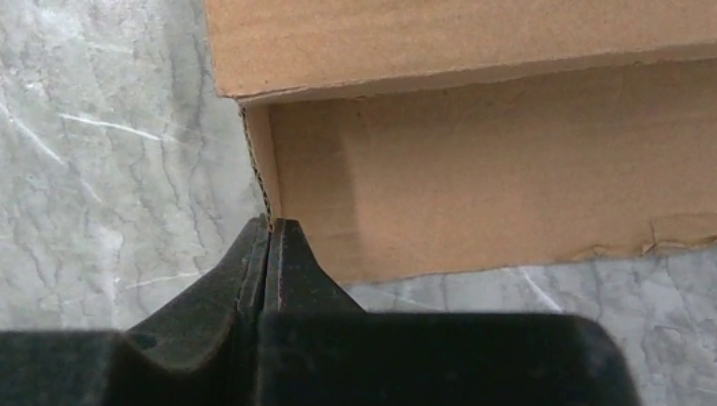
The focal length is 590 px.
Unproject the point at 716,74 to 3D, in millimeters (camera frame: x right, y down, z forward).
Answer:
(97, -35, 169)

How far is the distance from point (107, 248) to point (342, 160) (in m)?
0.078

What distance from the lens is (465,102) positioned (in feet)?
0.553

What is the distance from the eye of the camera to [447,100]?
0.552 ft

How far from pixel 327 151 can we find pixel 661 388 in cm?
12.1

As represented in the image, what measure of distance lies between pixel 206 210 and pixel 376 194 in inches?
2.01

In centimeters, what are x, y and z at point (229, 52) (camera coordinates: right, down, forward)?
(-2.4, -2.8, 10.6)

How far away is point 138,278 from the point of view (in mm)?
179

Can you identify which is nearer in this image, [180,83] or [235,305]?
[235,305]

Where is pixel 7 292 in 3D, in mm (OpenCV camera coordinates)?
(-112, 29, 179)

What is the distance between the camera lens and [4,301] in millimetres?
180

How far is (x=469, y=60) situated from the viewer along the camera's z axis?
10.7 cm

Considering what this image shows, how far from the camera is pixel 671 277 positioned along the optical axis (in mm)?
181

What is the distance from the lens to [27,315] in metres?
0.181

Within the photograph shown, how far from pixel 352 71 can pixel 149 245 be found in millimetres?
101

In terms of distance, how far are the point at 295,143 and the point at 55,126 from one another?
7.4 centimetres

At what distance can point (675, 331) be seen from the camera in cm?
18.4

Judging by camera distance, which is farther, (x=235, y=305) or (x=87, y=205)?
(x=87, y=205)

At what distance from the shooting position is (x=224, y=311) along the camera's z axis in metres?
0.086

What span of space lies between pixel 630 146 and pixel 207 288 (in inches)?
5.11

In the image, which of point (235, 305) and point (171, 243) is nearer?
point (235, 305)
